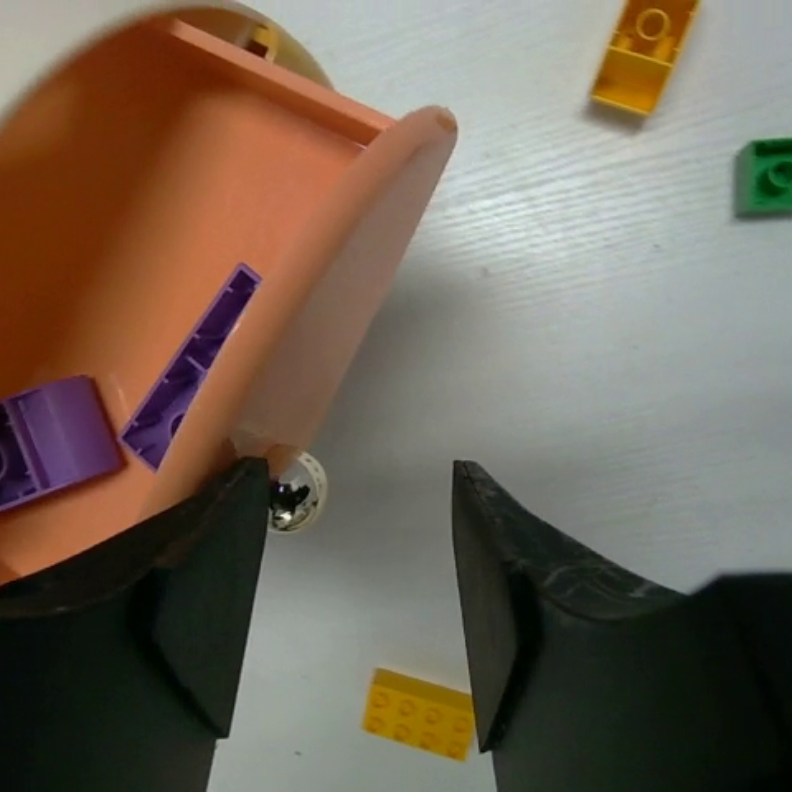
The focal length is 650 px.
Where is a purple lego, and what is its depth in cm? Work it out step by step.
Pixel: (42, 441)
Edge pixels: (3, 401), (38, 497)
Span in the image = sqrt((38 - 3)^2 + (497 - 401)^2) = 102 px
Actual span ≈ 3.2 cm
Distance from the camera = focal length * actual span / span in the image = 650 * 3.2 / 102 = 20.4 cm
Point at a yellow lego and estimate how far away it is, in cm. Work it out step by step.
Pixel: (428, 716)
Edge pixels: (411, 744), (429, 684)
Span in the image = sqrt((429 - 411)^2 + (744 - 684)^2) = 63 px
Actual span ≈ 3.5 cm
Distance from the camera = focal length * actual span / span in the image = 650 * 3.5 / 63 = 36.1 cm
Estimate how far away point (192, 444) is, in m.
0.124
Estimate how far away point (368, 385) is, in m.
0.378
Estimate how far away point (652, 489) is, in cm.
35.2
